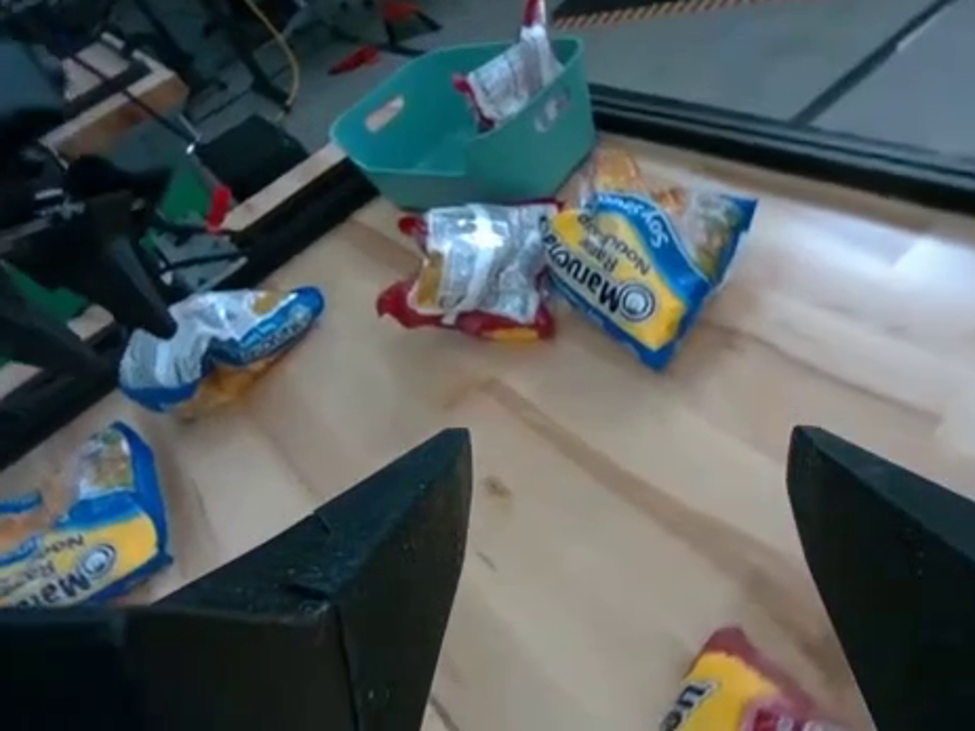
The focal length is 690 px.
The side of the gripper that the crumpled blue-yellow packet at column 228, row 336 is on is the left.
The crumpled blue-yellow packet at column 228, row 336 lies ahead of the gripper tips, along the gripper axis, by 0.34 m.
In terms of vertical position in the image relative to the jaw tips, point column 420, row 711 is further down.
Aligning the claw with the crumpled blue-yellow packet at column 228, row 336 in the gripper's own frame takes 0.25 m to the left and 0.10 m down.
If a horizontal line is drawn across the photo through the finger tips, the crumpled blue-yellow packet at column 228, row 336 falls above it.
